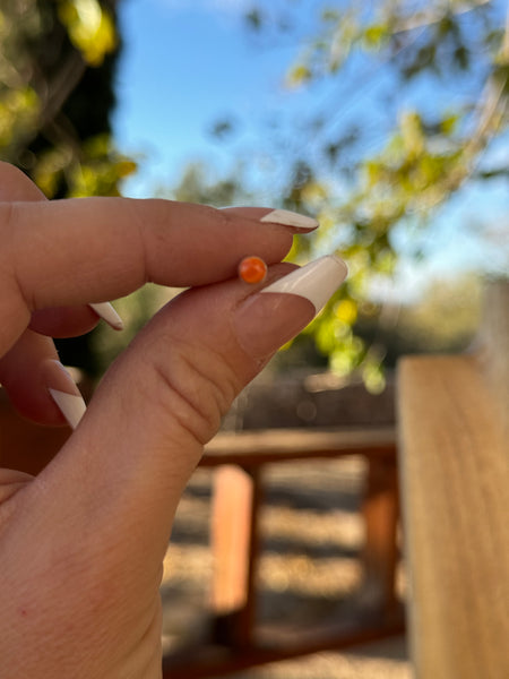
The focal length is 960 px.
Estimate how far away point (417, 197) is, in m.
2.928
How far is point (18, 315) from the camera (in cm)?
174.7
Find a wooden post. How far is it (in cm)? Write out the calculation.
Pixel: (234, 552)
Edge pixels: (232, 645), (236, 466)
Span in the image = √((236 - 232)² + (645 - 466)²) = 179 px
Actual span ≈ 70.0 cm
Depth = focal length × actual span / span in the image = 960 × 70.0 / 179 = 375.4 cm
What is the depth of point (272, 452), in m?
3.513
